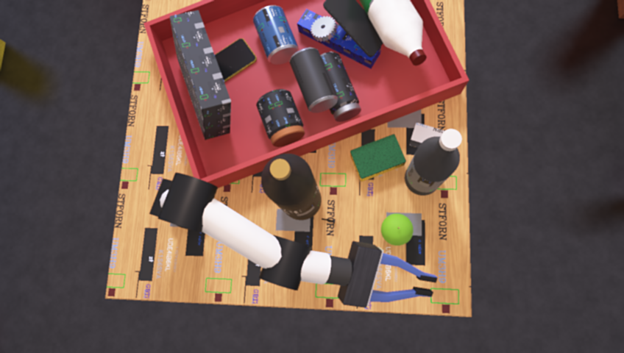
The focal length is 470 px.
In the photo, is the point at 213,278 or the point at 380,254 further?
the point at 213,278

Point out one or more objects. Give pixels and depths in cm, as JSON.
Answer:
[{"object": "sponge", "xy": [377, 157], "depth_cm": 98.6}, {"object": "box", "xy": [201, 74], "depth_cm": 91.0}, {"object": "bottle", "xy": [291, 186], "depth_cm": 74.8}, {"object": "can", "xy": [313, 80], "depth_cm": 94.4}]

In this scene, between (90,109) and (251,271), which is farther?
(90,109)

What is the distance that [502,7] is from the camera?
2.081m

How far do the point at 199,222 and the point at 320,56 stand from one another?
47.1cm

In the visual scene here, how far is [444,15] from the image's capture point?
1.076 m

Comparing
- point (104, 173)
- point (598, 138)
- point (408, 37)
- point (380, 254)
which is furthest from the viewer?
point (104, 173)

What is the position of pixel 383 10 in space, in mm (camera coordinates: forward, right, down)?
(945, 145, -334)

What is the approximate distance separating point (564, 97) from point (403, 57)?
1256 mm

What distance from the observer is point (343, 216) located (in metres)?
1.001

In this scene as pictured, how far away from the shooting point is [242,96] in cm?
107.3

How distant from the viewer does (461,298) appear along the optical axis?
948 mm

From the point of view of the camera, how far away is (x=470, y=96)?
201.0 cm

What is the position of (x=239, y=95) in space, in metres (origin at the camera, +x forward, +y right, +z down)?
(1.075, -0.166, -0.186)

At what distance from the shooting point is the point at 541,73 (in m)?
2.005

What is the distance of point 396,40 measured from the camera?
0.934 m

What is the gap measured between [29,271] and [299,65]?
1715 millimetres

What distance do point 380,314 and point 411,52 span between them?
4.032ft
